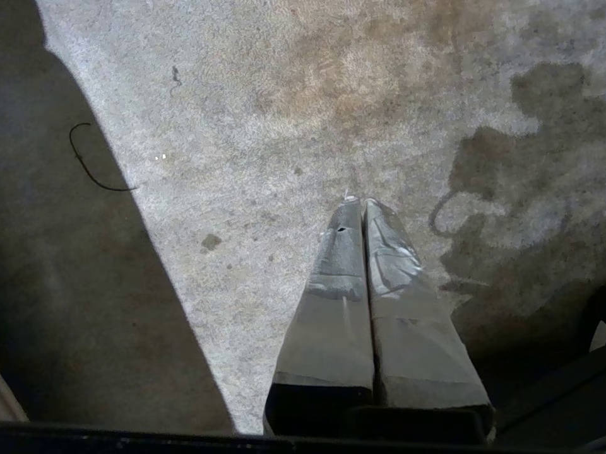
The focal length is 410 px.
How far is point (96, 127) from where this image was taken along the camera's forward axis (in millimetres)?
476

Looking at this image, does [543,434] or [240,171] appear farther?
[240,171]

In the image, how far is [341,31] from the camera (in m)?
0.42

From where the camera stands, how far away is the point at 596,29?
39.5 centimetres

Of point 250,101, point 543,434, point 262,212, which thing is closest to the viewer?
point 543,434

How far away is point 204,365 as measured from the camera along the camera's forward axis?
1.830 feet

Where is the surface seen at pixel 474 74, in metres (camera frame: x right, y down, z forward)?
(0.179, -0.159, 0.419)

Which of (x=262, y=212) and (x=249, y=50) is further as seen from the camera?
(x=262, y=212)

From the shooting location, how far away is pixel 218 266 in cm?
51.1

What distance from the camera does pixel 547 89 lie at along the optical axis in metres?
0.41

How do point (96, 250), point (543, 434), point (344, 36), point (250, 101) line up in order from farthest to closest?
point (96, 250) > point (250, 101) > point (344, 36) > point (543, 434)

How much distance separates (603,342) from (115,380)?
61.8 centimetres

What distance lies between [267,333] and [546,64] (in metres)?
0.44

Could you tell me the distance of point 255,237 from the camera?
0.49 metres

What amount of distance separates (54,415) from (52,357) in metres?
0.10

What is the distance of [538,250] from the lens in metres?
0.47

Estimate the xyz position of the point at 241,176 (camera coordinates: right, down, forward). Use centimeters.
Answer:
(-7.1, -5.8, 47.5)

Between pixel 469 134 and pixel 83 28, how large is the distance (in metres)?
0.43

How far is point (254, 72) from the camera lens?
17.40 inches

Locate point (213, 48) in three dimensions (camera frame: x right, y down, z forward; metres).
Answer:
(-0.095, -0.189, 0.440)

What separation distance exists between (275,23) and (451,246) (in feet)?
1.03

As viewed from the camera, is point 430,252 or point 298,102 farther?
point 430,252

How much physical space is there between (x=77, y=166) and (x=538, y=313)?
584mm
